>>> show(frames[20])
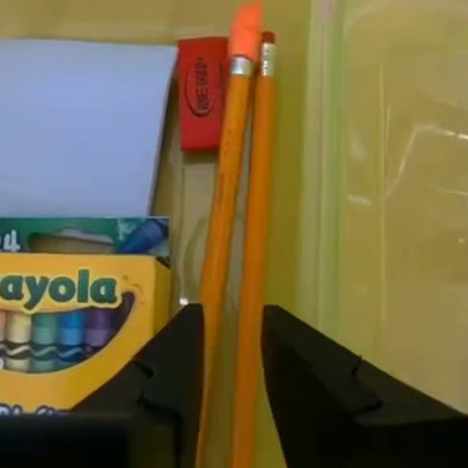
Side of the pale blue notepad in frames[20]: left.
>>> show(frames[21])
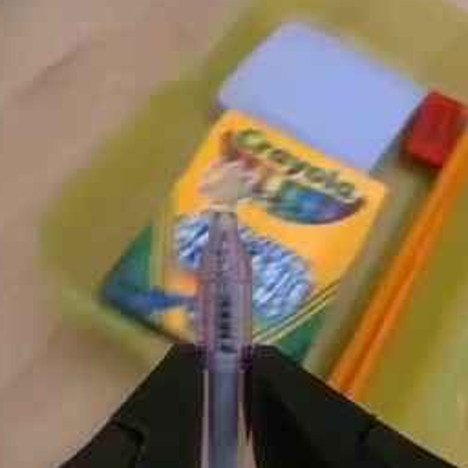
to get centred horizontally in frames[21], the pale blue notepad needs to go left.
